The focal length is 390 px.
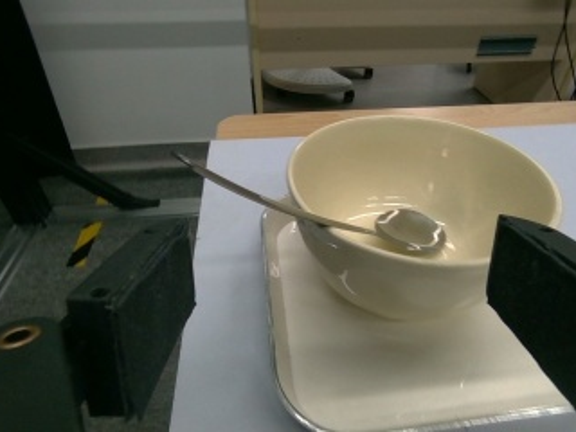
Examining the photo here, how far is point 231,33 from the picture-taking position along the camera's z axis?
121.3 centimetres

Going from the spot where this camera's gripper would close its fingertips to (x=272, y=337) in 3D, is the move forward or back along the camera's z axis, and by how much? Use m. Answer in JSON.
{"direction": "forward", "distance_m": 0.062}

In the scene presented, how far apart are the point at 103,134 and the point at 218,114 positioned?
0.409 m

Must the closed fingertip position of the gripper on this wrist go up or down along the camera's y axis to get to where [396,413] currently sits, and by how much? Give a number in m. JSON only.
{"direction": "down", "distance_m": 0.075}

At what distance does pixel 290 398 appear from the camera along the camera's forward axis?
0.156 metres

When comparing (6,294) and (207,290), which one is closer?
(207,290)

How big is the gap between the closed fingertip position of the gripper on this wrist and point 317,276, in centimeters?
10.9

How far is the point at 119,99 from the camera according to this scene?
130.8 centimetres

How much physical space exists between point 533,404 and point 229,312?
0.144 meters

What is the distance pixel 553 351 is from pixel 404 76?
228.7cm

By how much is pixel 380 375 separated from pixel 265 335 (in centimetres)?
5.7

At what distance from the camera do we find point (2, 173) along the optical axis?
3.630ft

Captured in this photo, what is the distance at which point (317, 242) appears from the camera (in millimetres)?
162

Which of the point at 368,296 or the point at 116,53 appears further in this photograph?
the point at 116,53

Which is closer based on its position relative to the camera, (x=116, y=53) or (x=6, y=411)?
(x=6, y=411)

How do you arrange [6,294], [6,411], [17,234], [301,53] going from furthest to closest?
[301,53] → [17,234] → [6,294] → [6,411]

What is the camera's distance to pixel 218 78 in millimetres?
1296

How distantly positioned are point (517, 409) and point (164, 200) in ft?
4.057

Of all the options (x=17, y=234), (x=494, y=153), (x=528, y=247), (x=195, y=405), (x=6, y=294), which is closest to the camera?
(x=528, y=247)

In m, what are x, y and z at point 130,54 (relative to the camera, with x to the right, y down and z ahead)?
(-0.487, -0.499, 1.218)

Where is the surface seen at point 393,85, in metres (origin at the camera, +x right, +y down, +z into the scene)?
(0.557, -0.690, 2.045)

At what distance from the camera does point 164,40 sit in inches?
47.37

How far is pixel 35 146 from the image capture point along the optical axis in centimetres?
110.7

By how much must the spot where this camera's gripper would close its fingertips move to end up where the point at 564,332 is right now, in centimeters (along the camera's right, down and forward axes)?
(4.0, 1.5, -4.1)

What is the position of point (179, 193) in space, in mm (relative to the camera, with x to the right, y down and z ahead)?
(-369, -77, 1340)

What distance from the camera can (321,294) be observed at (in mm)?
209

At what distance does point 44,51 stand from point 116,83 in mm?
209
